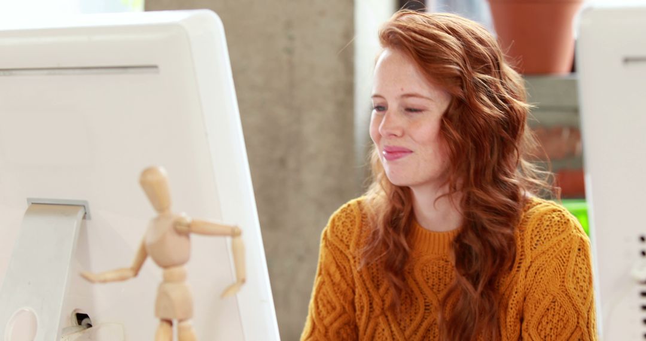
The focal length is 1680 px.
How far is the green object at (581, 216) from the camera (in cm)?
285.2
